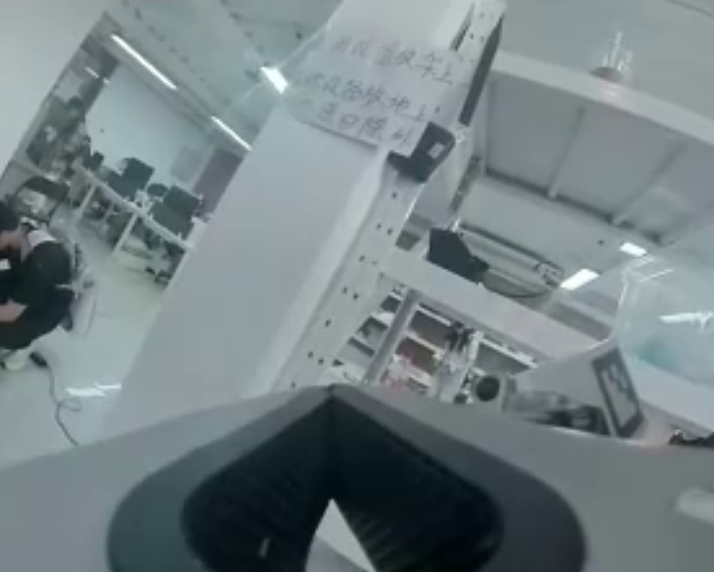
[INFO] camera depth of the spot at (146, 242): 187.9 inches.
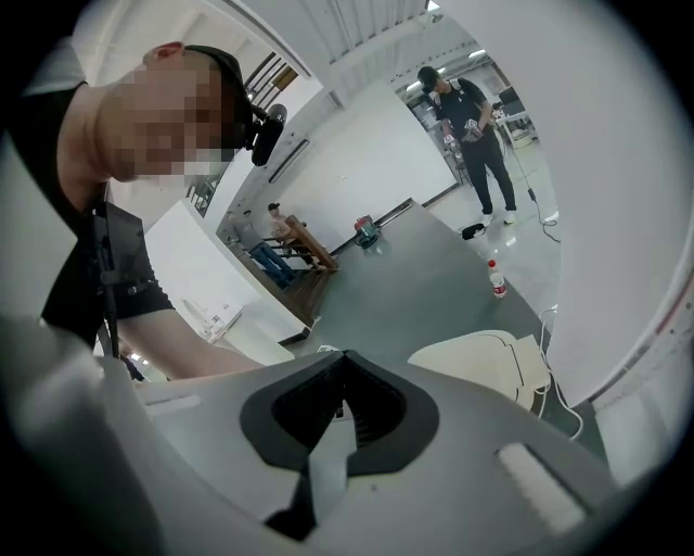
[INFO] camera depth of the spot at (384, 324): 46.6 inches.
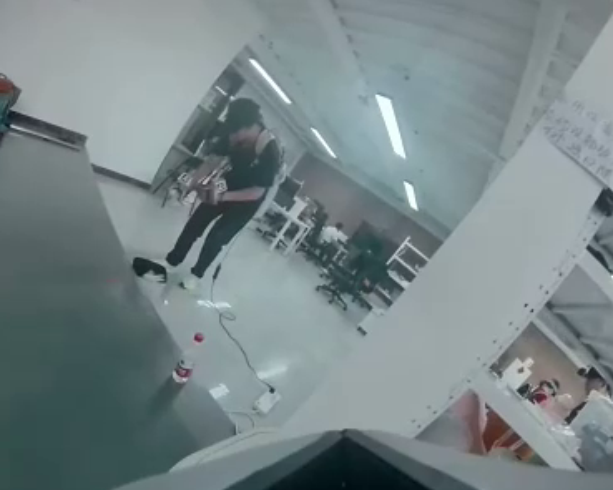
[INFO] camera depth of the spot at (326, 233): 182.5 inches.
